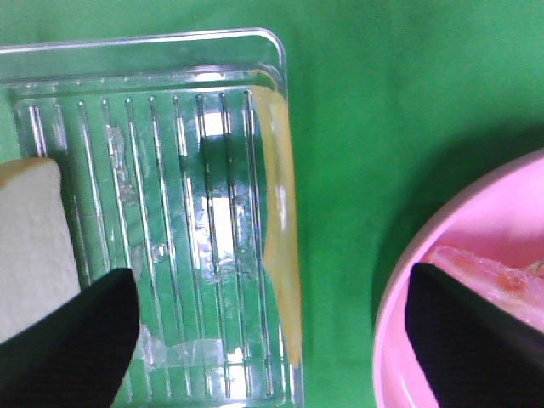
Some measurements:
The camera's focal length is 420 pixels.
I need to move sideways to line up with the bread slice at column 38, row 272, and the move is 9.7 centimetres left.
